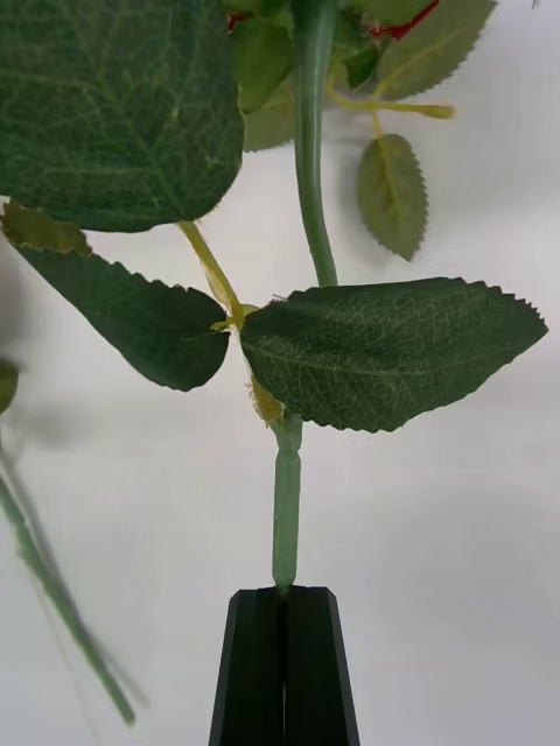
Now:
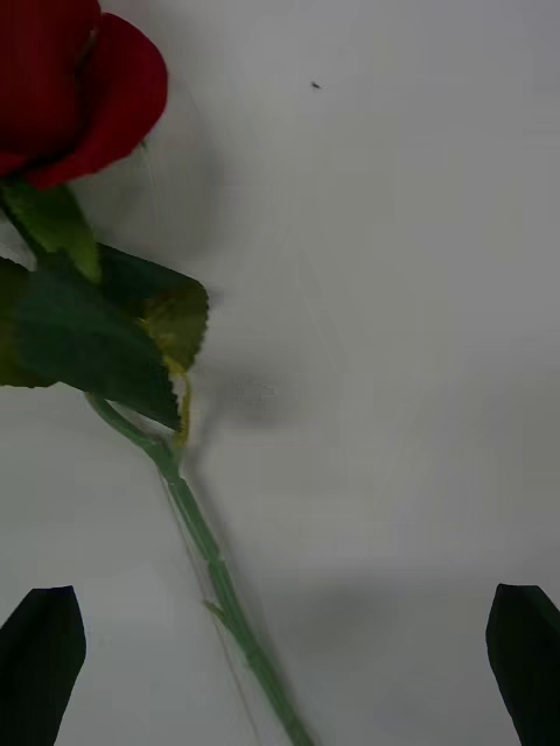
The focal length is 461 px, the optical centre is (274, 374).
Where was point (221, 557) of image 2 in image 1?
[26, 524]
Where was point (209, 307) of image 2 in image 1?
[18, 373]
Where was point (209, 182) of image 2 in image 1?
[22, 300]
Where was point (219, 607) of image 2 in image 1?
[26, 555]
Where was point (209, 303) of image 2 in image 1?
[21, 371]
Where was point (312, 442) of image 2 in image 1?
[84, 460]
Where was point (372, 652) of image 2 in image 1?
[122, 590]
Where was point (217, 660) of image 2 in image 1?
[25, 588]
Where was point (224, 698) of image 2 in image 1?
[29, 612]
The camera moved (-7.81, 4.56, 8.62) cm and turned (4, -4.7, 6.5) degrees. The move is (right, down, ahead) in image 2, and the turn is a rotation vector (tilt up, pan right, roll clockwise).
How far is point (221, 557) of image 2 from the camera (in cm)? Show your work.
In image 1: (26, 524)
Lens distortion: small
Without the rotation = (26, 524) rotated by (-4, 4.7, -6.5) degrees = (87, 579)
Shift in x = 87 − 221 = -134 px
Pixels from centre = 87 − 274 = -187 px
Depth = (focal length × move right − pixels from centre × move ahead) ÷ shift = (461 × (-7.81) − (-187) × 8.62) ÷ (-134) = (-3600.41 − (-1611.94)) ÷ (-134) = -1988.47 ÷ (-134) = 14.8 cm
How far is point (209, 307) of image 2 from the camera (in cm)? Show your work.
In image 1: (18, 373)
Lens distortion: small
Without the rotation = (18, 373) rotated by (-4, 4.7, -6.5) degrees = (68, 430)
Shift in x = 68 − 209 = -141 px
Pixels from centre = 68 − 274 = -206 px
Depth = (focal length × move right − pixels from centre × move ahead) ÷ shift = (461 × (-7.81) − (-206) × 8.62) ÷ (-141) = (-3600.41 − (-1775.72)) ÷ (-141) = -1824.69 ÷ (-141) = 12.9 cm
